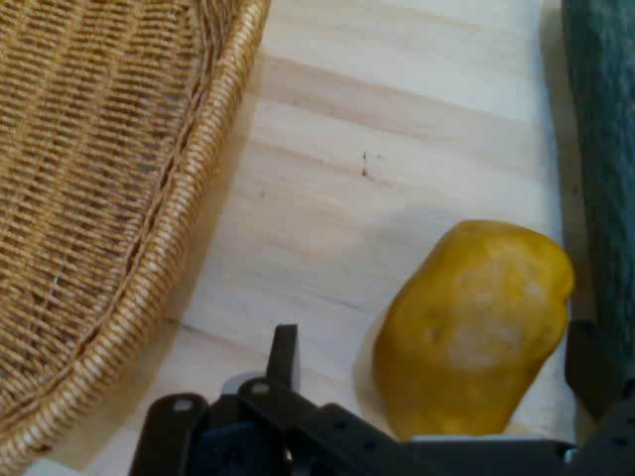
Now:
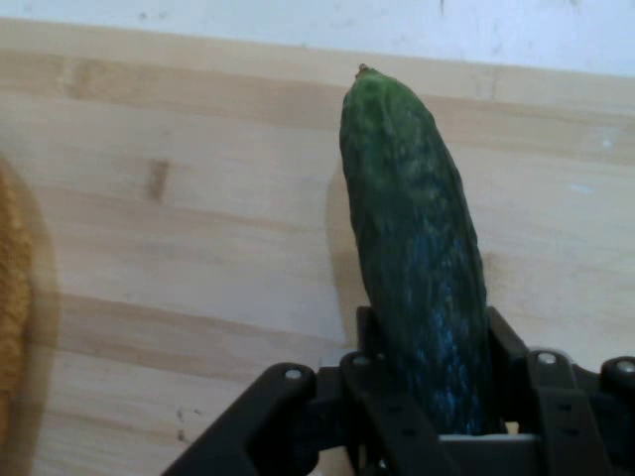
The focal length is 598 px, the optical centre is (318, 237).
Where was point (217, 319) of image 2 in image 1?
[401, 90]
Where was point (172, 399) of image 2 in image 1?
[358, 145]
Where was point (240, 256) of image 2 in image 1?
[424, 45]
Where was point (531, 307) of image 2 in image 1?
out of view
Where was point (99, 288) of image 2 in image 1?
[300, 55]
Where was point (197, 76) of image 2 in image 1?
out of view
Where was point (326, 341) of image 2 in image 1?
[495, 117]
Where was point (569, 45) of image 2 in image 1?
out of view
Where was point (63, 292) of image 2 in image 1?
[268, 54]
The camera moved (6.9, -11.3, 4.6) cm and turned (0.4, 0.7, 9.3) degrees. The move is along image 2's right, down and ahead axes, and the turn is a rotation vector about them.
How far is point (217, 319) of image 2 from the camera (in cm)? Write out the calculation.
In image 1: (401, 90)
Lens distortion: small
With the camera's turn undone = (401, 90) rotated by (-0.4, -0.7, -9.3) degrees = (369, 84)
Disparity in y = 84 - 319 = -235 px
Pixels from centre = 84 - 237 = -153 px
Depth = (focal length · move down - pixels from centre · move ahead) / disparity = (598 · (-11.3) - (-153) · 4.6) / (-235) = (-6757.4 - (-703.8)) / (-235) = -6053.6 / (-235) = 25.8 cm
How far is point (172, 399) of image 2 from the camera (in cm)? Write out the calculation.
In image 1: (358, 145)
Lens distortion: small
With the camera's turn undone = (358, 145) rotated by (-0.4, -0.7, -9.3) degrees = (336, 145)
Disparity in y = 145 - 399 = -254 px
Pixels from centre = 145 - 237 = -92 px
Depth = (focal length · move down - pixels from centre · move ahead) / disparity = (598 · (-11.3) - (-92) · 4.6) / (-254) = (-6757.4 - (-423.2)) / (-254) = -6334.2 / (-254) = 24.9 cm
